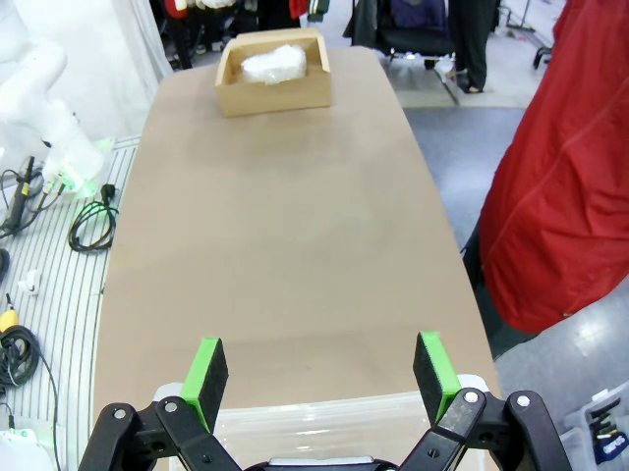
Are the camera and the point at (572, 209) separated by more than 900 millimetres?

nope

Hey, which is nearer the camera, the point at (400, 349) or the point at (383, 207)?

the point at (400, 349)

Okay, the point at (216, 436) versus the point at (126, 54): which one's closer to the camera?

the point at (216, 436)

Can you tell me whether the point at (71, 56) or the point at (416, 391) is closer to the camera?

the point at (416, 391)

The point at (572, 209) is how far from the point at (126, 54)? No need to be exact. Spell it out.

one thousand nine hundred seventy-four millimetres

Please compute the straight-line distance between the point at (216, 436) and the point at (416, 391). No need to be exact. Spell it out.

two hundred seventy millimetres

